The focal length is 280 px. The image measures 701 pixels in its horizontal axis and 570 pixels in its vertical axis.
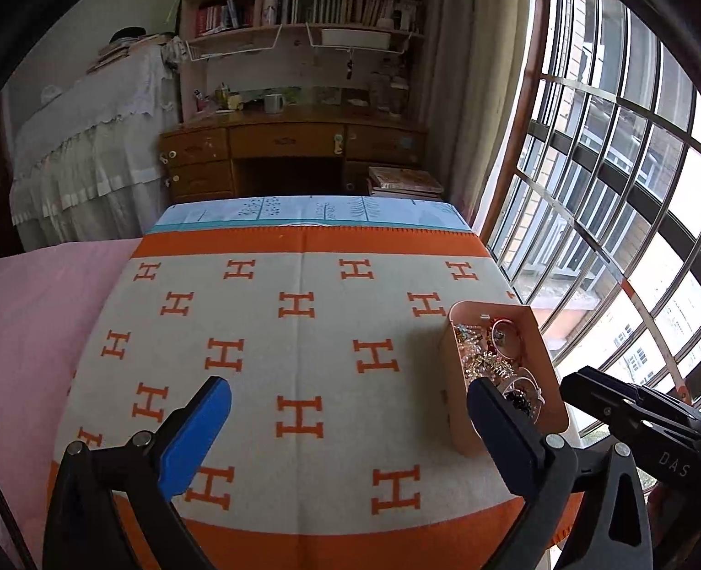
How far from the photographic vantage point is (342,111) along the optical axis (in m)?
1.172

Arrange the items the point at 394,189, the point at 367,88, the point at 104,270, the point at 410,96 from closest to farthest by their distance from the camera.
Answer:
1. the point at 104,270
2. the point at 394,189
3. the point at 410,96
4. the point at 367,88

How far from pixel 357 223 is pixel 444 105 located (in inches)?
32.65

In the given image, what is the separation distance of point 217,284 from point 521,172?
97.9cm

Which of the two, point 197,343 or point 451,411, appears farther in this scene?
point 197,343

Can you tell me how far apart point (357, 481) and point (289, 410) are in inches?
3.77

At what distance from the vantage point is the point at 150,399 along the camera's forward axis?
0.234m

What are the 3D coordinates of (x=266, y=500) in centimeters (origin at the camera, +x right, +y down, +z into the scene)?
(-7.3, 18.7, 18.5)

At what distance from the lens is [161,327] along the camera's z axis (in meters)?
0.306

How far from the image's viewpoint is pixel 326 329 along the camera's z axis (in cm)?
33.1

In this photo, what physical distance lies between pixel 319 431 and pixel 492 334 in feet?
0.770

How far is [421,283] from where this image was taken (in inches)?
15.91

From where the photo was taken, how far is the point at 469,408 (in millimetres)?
103

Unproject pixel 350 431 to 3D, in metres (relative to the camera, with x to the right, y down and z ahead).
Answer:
(0.001, 0.139, 0.243)

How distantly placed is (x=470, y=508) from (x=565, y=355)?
2.111 feet

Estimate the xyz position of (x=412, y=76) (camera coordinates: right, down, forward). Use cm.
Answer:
(32.6, -110.4, 115.8)

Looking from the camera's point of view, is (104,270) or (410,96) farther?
(410,96)

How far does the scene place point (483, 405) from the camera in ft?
0.300

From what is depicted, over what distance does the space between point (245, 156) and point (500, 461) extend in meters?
1.274

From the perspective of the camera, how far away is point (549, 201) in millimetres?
670

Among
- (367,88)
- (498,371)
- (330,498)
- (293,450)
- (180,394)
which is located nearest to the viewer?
(330,498)

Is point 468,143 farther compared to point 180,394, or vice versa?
point 468,143

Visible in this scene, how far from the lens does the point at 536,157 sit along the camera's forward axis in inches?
29.89
